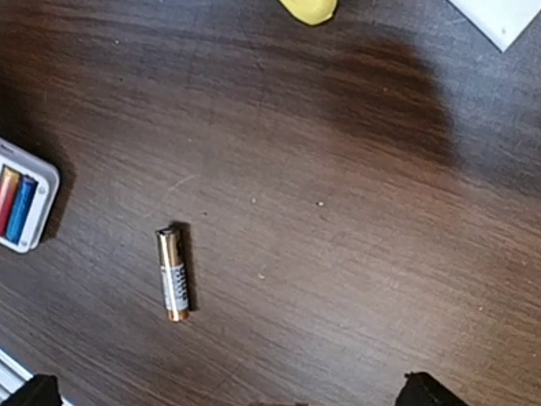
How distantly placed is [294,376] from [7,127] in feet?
0.65

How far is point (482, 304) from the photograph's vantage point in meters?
0.17

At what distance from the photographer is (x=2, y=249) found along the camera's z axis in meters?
0.25

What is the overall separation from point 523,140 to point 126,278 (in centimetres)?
18.7

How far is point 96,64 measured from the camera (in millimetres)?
197

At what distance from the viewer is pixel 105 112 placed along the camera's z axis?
0.20 m

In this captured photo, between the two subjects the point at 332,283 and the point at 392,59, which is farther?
the point at 332,283

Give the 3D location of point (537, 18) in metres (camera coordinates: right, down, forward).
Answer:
(0.095, -0.061, 0.134)

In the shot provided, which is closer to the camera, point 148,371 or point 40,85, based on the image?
point 40,85

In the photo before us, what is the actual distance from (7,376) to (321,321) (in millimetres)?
250

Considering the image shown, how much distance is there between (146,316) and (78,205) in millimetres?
66

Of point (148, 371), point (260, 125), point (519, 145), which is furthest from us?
point (148, 371)

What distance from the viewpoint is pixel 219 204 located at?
19.4cm

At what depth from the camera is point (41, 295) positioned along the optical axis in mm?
250

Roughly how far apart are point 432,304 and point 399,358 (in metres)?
0.03

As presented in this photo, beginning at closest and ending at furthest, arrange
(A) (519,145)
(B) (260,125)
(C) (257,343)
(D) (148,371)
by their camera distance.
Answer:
(A) (519,145)
(B) (260,125)
(C) (257,343)
(D) (148,371)

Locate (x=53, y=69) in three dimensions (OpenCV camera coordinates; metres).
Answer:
(-0.107, -0.065, 0.206)

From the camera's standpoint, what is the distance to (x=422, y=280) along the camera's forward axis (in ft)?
0.57

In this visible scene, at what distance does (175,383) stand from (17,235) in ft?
0.37

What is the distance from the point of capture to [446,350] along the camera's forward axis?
17.7 cm

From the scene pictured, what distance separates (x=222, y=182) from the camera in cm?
19.1

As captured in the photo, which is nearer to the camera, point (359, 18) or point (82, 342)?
point (359, 18)

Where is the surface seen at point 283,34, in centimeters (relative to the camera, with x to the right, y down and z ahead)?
(0.6, -6.3, 16.6)
